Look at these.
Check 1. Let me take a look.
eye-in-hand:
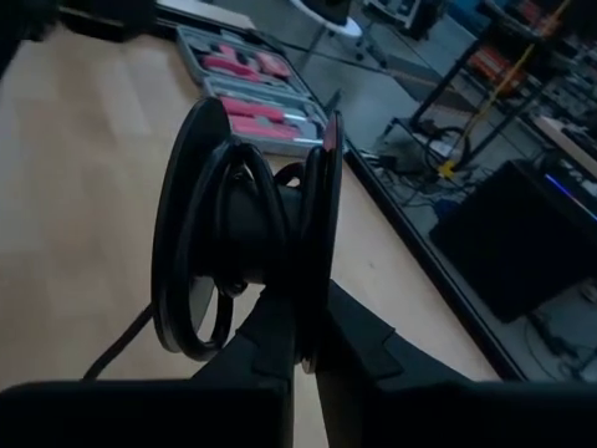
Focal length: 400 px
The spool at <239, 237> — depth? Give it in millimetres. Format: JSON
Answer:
{"answer_mm": 108}
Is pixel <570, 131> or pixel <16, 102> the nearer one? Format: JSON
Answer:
{"answer": "pixel <16, 102>"}
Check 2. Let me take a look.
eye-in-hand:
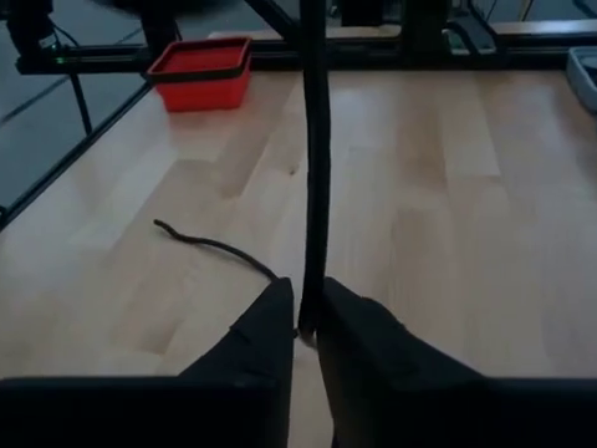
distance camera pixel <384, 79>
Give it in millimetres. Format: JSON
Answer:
{"answer_mm": 507}
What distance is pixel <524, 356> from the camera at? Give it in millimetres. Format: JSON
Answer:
{"answer_mm": 227}
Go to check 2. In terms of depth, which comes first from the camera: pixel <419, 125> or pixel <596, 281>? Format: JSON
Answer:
{"answer": "pixel <596, 281>"}
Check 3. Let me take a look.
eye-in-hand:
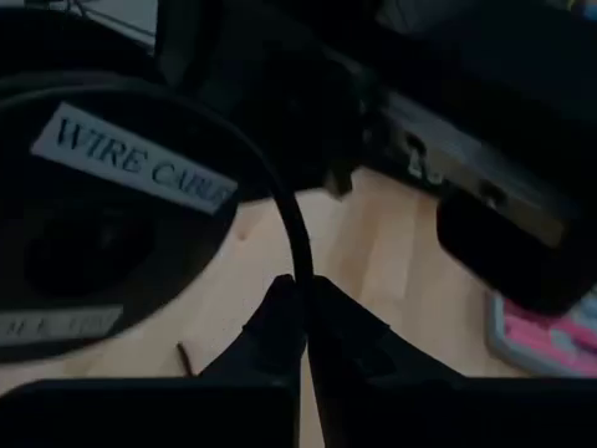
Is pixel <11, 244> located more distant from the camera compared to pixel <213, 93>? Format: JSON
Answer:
{"answer": false}
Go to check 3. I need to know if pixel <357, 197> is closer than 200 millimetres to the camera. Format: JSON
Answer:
{"answer": false}
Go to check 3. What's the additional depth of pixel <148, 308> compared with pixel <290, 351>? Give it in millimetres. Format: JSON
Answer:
{"answer_mm": 38}
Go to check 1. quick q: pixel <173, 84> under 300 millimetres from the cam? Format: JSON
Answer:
{"answer": false}
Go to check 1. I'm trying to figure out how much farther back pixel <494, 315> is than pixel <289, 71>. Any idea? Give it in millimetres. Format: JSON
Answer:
{"answer_mm": 1459}
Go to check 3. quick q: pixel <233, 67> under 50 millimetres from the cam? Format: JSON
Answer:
{"answer": false}
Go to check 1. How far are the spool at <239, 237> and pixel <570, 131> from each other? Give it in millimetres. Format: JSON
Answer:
{"answer_mm": 2557}
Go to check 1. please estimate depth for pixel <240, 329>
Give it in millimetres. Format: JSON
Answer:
{"answer_mm": 73}
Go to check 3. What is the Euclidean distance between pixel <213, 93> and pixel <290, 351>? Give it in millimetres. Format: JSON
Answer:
{"answer_mm": 68}
